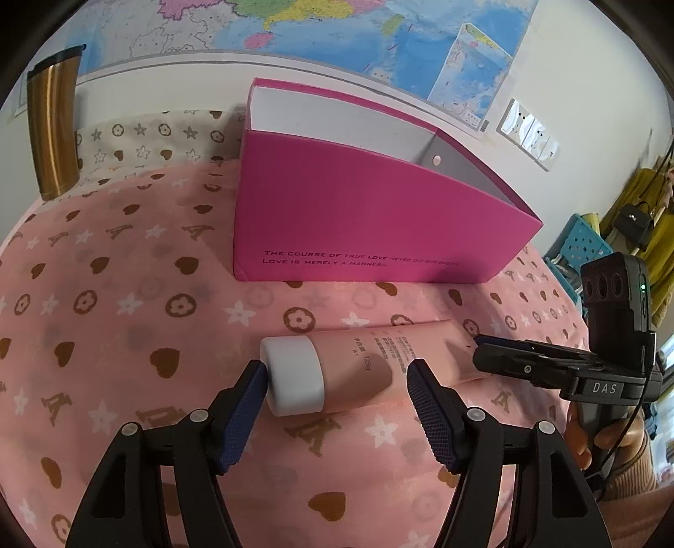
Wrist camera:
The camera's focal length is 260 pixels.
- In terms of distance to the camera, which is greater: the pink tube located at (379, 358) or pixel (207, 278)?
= pixel (207, 278)
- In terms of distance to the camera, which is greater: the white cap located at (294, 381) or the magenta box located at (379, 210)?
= magenta box
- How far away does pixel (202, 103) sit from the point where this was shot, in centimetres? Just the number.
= 25.1
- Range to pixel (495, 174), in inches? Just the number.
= 10.2
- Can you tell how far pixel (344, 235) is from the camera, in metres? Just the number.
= 0.164
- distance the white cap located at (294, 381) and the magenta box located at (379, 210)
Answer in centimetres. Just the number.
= 11.0
